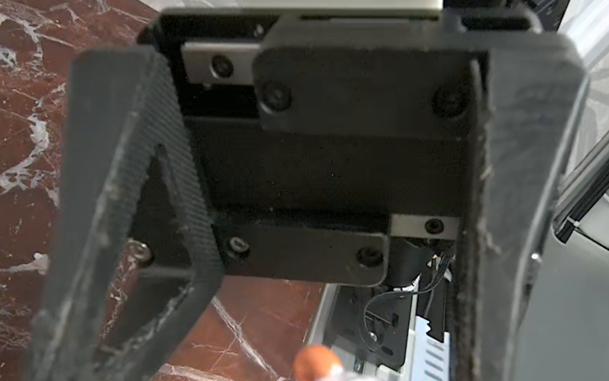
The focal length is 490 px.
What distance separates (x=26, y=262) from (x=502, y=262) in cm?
34.4

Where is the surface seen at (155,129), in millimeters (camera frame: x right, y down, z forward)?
(-32, -12, 114)

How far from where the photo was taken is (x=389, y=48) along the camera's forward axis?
10.8cm

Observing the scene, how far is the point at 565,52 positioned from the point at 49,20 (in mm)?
565

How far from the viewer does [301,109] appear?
0.120 meters

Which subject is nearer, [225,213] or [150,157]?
[150,157]

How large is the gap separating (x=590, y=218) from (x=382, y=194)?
2.191 ft

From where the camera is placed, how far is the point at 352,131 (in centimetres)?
12.0

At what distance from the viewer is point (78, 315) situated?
87 mm

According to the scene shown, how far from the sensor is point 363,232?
13.7 cm

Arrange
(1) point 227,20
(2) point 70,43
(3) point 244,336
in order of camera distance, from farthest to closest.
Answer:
(2) point 70,43 → (3) point 244,336 → (1) point 227,20

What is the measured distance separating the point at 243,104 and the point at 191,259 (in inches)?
1.63

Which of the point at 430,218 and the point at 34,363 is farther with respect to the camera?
the point at 430,218

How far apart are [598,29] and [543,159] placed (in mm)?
320

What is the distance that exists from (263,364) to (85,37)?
0.387m

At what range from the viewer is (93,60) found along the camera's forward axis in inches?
4.62

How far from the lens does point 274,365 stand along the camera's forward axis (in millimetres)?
353

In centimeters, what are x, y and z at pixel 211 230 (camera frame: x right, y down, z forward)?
(-2.6, 1.2, 14.6)

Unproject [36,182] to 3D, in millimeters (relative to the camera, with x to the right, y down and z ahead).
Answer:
(-200, -2, 397)

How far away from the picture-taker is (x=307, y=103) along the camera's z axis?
4.67 inches

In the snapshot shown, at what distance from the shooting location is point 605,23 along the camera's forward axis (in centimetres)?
34.4

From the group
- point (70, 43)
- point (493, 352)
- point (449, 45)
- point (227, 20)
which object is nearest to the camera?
point (493, 352)

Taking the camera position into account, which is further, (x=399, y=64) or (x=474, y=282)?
(x=399, y=64)
